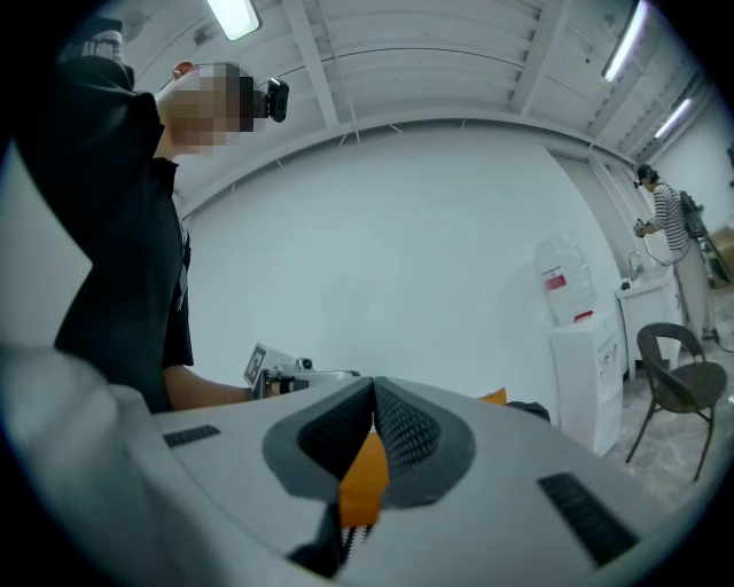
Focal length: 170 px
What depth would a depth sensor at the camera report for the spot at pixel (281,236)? 1.091 meters.
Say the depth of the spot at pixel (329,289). 0.961 meters.
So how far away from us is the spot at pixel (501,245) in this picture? 0.868 meters.
